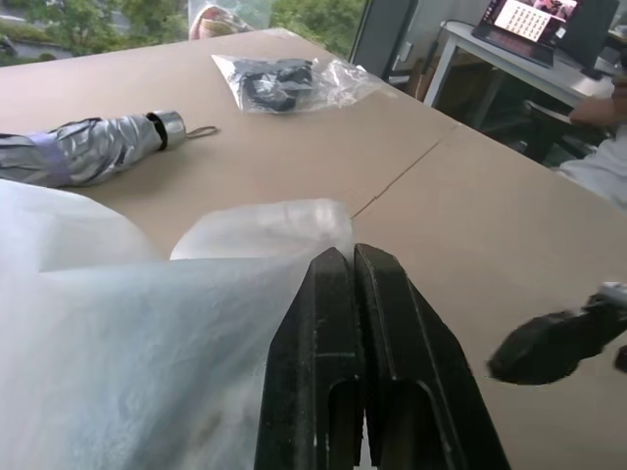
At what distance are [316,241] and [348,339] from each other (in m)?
0.04

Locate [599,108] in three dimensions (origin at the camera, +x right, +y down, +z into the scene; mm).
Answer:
(729, -330, 983)

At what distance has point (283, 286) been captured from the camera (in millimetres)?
97

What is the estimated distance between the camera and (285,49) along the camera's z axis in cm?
72.2

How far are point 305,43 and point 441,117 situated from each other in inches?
12.30

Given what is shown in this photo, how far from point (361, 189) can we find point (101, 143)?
278 millimetres

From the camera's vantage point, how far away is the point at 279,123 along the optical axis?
0.52 meters

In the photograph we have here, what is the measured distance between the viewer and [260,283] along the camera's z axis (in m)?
0.10

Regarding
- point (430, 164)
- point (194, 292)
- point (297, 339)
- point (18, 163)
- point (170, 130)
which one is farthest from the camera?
point (430, 164)

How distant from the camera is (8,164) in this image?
28.5 cm

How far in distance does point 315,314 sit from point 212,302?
3.3cm

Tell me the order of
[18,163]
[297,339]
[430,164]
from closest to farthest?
[297,339], [18,163], [430,164]

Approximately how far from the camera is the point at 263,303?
9.3 centimetres

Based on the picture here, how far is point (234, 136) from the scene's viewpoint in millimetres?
476

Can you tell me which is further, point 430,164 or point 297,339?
point 430,164

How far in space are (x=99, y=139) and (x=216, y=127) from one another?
0.527ft

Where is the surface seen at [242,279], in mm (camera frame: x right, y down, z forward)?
(-18, 11, 95)

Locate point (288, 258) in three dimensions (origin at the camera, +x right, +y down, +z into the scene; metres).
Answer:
(-0.007, 0.006, 0.100)

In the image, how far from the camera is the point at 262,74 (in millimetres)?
548

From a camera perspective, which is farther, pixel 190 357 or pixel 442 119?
pixel 442 119

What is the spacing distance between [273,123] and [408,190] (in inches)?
7.84

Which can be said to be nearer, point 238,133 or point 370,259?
point 370,259

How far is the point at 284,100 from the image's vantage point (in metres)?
0.54
